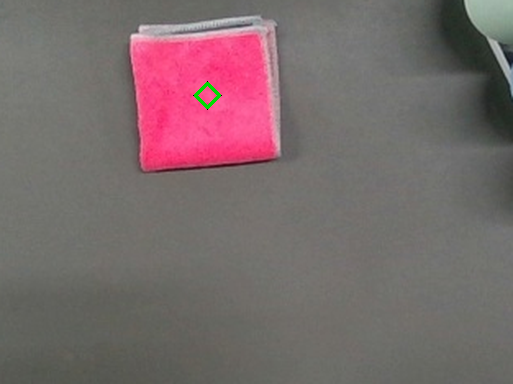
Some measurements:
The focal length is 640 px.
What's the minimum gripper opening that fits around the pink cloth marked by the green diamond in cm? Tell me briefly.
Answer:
Somewhere near 12.1 cm.
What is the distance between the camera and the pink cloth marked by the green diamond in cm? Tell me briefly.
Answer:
About 53.6 cm.
